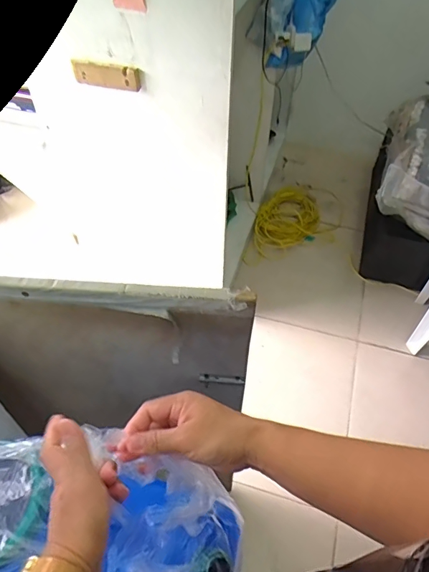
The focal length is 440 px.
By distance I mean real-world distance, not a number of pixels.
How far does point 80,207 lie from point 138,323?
936mm

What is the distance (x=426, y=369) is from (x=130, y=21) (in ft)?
4.606

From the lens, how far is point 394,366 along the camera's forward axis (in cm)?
153.6

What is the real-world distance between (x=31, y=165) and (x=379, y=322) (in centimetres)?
134.0

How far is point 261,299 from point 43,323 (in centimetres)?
111.5

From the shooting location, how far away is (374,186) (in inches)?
73.94

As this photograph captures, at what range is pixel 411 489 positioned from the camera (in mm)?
347

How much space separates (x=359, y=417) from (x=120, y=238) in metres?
0.997

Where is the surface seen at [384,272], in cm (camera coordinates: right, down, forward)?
(67.9, -5.3, 174.3)

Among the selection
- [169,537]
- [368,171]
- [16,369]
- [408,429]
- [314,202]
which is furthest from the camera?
[368,171]

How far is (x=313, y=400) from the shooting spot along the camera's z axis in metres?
1.448

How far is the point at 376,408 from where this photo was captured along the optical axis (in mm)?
1438

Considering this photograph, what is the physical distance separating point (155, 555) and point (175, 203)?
102.4cm

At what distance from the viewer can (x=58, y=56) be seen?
100.2 cm

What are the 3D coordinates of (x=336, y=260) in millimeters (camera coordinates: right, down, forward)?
(518, -108, 1854)

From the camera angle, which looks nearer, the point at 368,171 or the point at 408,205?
the point at 408,205

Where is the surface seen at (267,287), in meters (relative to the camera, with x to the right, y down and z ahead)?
(0.207, 0.004, 1.709)

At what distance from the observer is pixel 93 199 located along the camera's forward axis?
1386mm

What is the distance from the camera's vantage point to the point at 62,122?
1.165 m

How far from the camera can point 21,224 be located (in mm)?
1519

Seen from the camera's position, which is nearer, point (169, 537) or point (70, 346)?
point (169, 537)

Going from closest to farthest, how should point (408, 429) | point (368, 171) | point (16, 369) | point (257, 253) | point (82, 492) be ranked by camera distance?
1. point (82, 492)
2. point (16, 369)
3. point (408, 429)
4. point (257, 253)
5. point (368, 171)

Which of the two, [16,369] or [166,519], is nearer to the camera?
[166,519]
